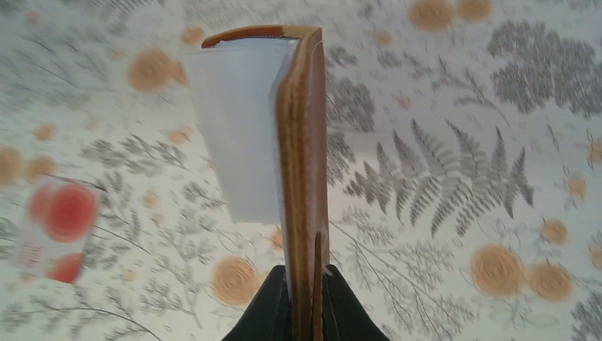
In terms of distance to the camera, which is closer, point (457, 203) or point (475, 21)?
point (457, 203)

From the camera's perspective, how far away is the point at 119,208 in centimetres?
27.8

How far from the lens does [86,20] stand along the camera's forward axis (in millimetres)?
320

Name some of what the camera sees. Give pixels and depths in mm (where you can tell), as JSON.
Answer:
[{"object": "pale card", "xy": [57, 228], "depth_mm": 278}, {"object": "brown leather card holder", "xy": [307, 163]}]

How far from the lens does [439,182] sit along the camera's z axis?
259mm

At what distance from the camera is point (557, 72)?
0.881 ft

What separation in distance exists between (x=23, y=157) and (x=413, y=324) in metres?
0.390

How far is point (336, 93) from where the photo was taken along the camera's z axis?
11.10 inches

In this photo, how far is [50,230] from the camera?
27.8 cm

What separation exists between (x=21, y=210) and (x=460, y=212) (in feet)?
1.308

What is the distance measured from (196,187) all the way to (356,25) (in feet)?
0.706

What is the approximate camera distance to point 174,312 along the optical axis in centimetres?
25.7

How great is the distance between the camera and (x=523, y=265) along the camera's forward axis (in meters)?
0.242

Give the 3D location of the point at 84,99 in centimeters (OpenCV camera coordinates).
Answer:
(-21.9, -7.4, 30.2)

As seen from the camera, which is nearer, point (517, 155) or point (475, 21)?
point (517, 155)

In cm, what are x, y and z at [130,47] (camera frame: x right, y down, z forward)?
(-17.5, -12.9, 30.9)

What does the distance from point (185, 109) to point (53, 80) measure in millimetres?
148

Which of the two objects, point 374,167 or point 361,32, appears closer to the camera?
point 374,167
